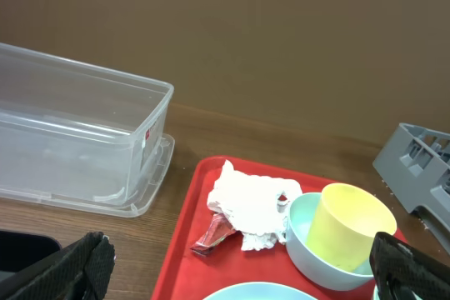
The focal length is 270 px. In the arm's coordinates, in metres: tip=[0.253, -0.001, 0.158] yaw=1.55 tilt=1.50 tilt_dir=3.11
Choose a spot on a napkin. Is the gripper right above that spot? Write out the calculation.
Napkin: pixel (246, 200)
Where the gripper would land: below the picture
Gap right in the picture ≈ 0.037 m
Gap up in the picture ≈ 0.188 m
Picture right, in the arm's axes = (cos(yaw), sin(yaw)) = (cos(1.55), sin(1.55)) = (0.021, 1.000)
Picture up, in the arm's axes = (-sin(yaw), cos(yaw)) = (-1.000, 0.021)
Move = gap right × picture right + gap up × picture up = 0.037 × (0.021, 1.000) + 0.188 × (-1.000, 0.021) = (-0.187, 0.041) m
Goal = tip + move = (0.253, -0.001) + (-0.187, 0.041) = (0.066, 0.040) m
Distance to move = √((-0.187)² + 0.041²) = 0.191 m
Lined up (within 0.02 m)? 0.191 ≥ 0.02, so no
